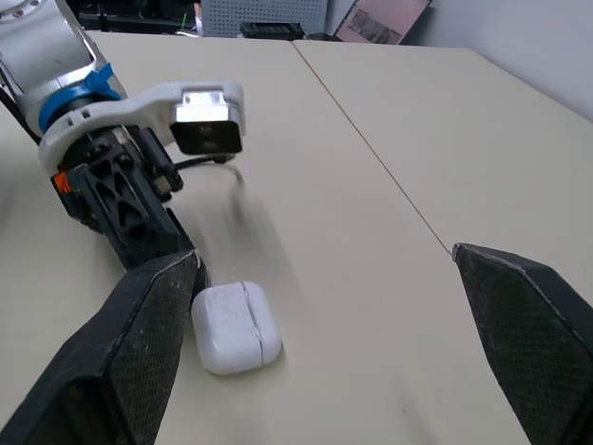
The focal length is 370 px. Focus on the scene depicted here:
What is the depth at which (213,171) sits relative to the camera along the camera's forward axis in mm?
348

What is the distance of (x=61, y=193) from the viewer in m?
0.200

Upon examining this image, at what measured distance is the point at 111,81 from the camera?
9.00 inches

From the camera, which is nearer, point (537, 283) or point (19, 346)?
point (537, 283)

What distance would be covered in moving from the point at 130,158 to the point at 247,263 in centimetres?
11.4

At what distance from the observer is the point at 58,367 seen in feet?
0.189

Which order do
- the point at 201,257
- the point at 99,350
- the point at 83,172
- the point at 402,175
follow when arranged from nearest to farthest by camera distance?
the point at 99,350, the point at 83,172, the point at 201,257, the point at 402,175

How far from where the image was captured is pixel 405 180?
38.6 cm

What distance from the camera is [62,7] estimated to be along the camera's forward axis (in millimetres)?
228

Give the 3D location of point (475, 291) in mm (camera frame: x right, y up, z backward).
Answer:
(45, -17, -92)

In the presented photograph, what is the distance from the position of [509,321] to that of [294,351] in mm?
165

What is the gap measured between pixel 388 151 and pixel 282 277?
227 mm

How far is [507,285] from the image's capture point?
0.077 m

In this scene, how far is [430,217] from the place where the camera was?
0.345 meters

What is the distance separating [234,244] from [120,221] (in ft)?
0.358

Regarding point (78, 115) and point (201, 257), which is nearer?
point (78, 115)

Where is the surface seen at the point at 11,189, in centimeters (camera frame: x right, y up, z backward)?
(-22.8, 2.6, -29.4)

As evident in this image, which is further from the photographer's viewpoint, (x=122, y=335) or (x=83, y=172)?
(x=83, y=172)

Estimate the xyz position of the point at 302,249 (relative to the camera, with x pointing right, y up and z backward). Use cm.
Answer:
(0.5, -2.2, -29.4)

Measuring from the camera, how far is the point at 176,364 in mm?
86

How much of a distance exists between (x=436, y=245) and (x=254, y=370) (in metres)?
0.190

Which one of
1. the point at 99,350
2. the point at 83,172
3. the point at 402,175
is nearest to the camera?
the point at 99,350

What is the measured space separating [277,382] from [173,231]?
0.102 m
